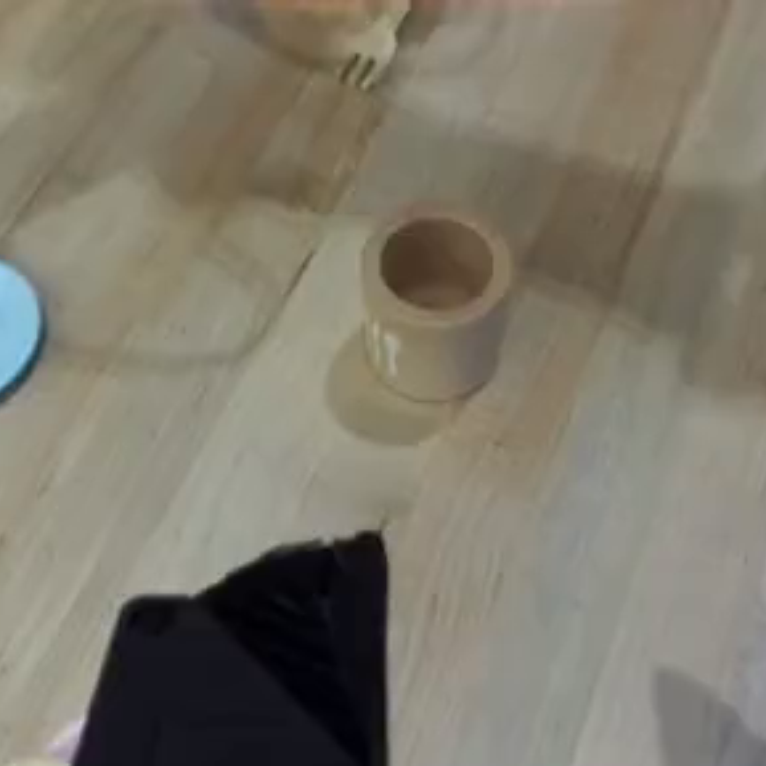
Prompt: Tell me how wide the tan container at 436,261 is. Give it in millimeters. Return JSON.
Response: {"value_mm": 52}

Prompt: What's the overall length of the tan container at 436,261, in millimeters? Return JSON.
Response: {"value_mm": 77}

